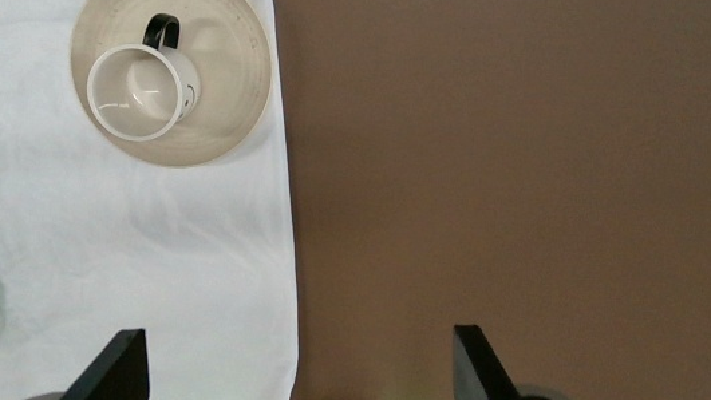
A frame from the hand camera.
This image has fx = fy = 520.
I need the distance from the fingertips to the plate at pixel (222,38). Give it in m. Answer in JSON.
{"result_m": 0.443}
